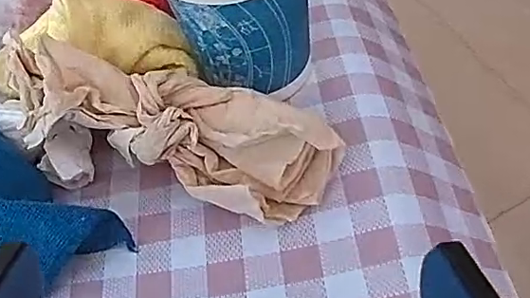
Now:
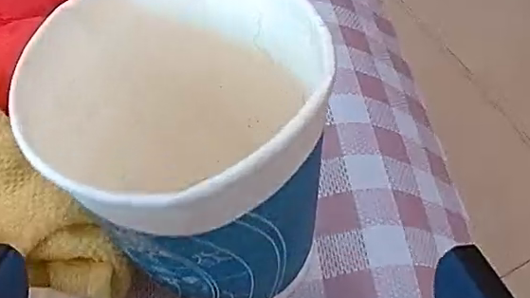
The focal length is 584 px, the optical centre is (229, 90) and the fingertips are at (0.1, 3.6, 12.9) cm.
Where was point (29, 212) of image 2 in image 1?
[137, 36]
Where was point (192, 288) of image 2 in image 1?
[237, 63]
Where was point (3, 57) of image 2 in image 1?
out of view
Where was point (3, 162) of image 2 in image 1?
[118, 10]
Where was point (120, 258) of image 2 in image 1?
[193, 61]
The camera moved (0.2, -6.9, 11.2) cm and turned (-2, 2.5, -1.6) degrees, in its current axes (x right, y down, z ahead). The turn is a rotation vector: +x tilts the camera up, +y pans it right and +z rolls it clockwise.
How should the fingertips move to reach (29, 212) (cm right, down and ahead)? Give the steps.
In image 1: (137, 36)
Lens distortion: noticeable, but triangulation still works here
Corrected for the turn = (137, 36) rotated by (2, -2.5, 1.6) degrees = (112, 12)
Disparity in y = 12 - 212 = -200 px
Pixels from centre = 12 - 90 = -78 px
Depth = (focal length * move down - pixels from centre * move ahead) / disparity = (584 * (-6.9) - (-78) * 11.2) / (-200) = (-4029.6 - (-873.6)) / (-200) = -3156 / (-200) = 15.8 cm
Right of the camera: about -5.7 cm
Down from the camera: about 3.5 cm
Offset = (right, down, depth) - fingertips = (-5.7, 3.5, 15.8) - (0.1, 3.6, 12.9) = (-5.8, -0.1, 2.9) cm
Would the fingertips close on that exact spot? no
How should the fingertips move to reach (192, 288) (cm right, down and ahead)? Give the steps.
In image 1: (237, 63)
Lens distortion: small
Corrected for the turn = (237, 63) rotated by (2, -2.5, 1.6) degrees = (213, 42)
Disparity in y = 42 - 288 = -246 px
Pixels from centre = 42 - 90 = -48 px
Depth = (focal length * move down - pixels from centre * move ahead) / disparity = (584 * (-6.9) - (-48) * 11.2) / (-246) = (-4029.6 - (-537.6)) / (-246) = -3492 / (-246) = 14.2 cm
Right of the camera: about -0.9 cm
Down from the camera: about 5.0 cm
Offset = (right, down, depth) - fingertips = (-0.9, 5.0, 14.2) - (0.1, 3.6, 12.9) = (-1.0, 1.4, 1.3) cm
Would the fingertips close on that exact spot? maybe
